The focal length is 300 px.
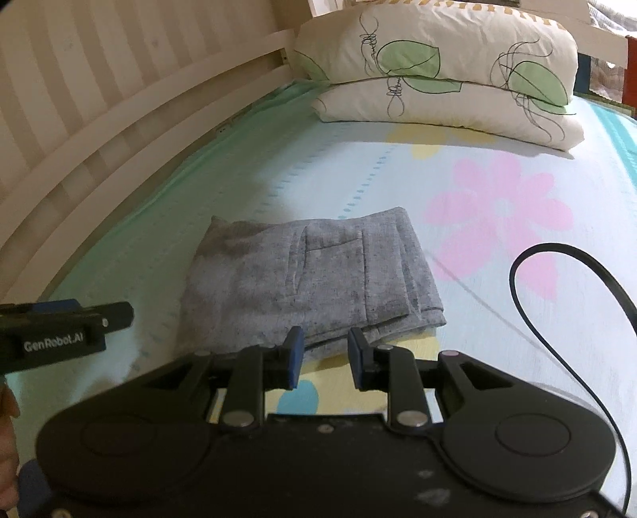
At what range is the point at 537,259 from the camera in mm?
301

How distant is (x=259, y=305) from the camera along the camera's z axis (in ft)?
0.992

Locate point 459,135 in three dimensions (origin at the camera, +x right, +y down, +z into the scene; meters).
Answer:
(0.277, -0.272, 0.524)

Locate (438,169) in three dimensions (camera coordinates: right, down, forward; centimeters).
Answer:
(19.1, -16.5, 45.6)

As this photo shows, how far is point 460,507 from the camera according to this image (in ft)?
0.108

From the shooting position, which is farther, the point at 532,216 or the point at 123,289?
the point at 123,289

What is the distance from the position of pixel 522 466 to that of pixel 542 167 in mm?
559

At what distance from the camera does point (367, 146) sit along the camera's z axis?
1.824ft

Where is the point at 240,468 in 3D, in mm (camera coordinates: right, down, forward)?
(-15, 36, 43)

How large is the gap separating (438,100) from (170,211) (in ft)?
2.041

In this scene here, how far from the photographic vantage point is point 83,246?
555 millimetres

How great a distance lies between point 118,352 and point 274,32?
3.525 ft

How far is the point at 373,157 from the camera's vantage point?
1.715 feet

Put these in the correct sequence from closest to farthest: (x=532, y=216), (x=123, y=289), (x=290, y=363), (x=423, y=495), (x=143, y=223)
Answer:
(x=423, y=495) < (x=290, y=363) < (x=532, y=216) < (x=123, y=289) < (x=143, y=223)

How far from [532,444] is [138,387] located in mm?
92

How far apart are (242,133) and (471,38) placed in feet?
2.154

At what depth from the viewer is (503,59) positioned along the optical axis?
37.4 cm

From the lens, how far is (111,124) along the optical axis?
506mm

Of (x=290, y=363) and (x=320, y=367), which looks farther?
(x=320, y=367)

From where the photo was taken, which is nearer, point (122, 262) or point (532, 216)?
point (532, 216)

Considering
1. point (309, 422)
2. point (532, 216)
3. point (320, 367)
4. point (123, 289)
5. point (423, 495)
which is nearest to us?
point (423, 495)

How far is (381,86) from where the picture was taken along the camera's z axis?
0.560 m

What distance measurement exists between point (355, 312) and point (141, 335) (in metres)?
0.315
